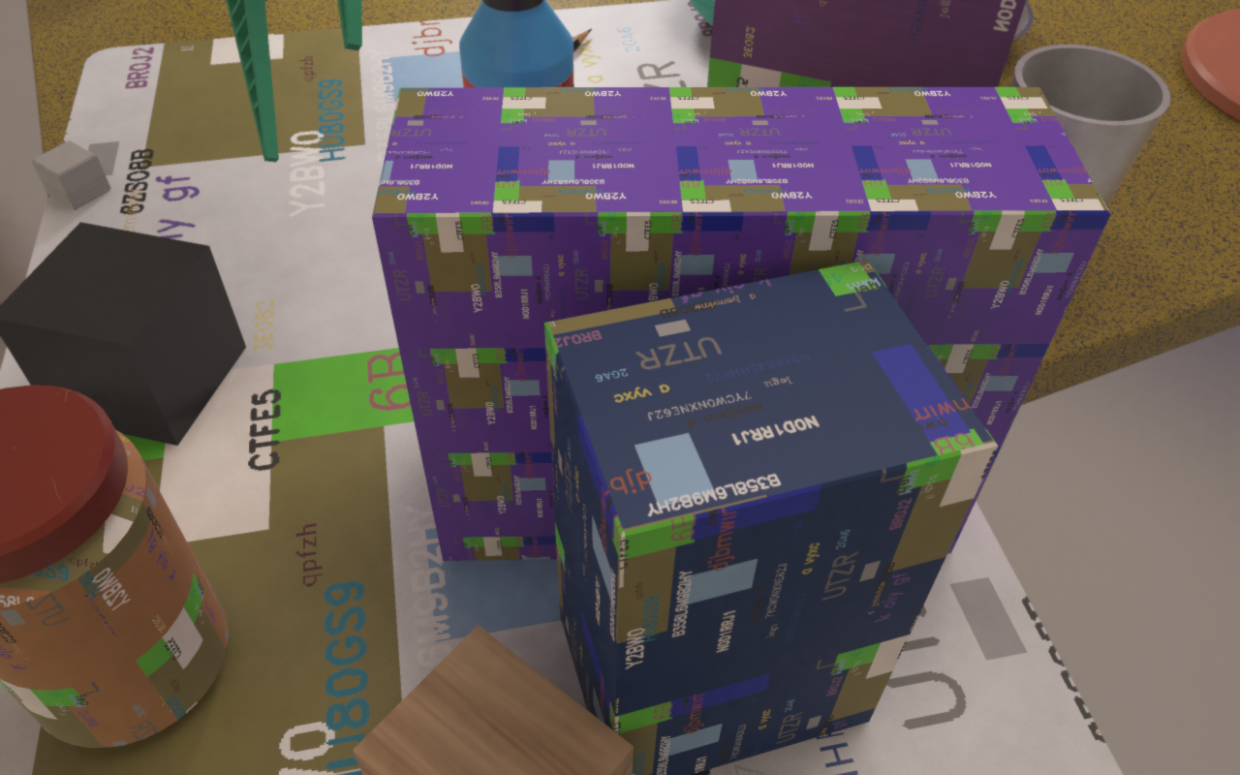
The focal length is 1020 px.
<question>Which is nearer to the camera, would you say: the cube at pixel (x=127, y=327) or the box at pixel (x=750, y=509)?</question>
<answer>The box.</answer>
<question>Give the range difference of the spot at (x=15, y=157) relative to the spot at (x=1059, y=317). Report lengths in millimeters.</question>
<answer>1827 mm.</answer>
<question>closer one? the spot at (x=111, y=661) / the block at pixel (x=72, y=174)</question>
<answer>The spot at (x=111, y=661).</answer>
<question>whats closer to the camera the spot at (x=1070, y=325) or the spot at (x=445, y=162)</question>
<answer>The spot at (x=445, y=162).</answer>
<question>What's the straight distance from the spot at (x=445, y=162) over to the box at pixel (x=750, y=509) in millimeters?</question>
<answer>132 mm.</answer>
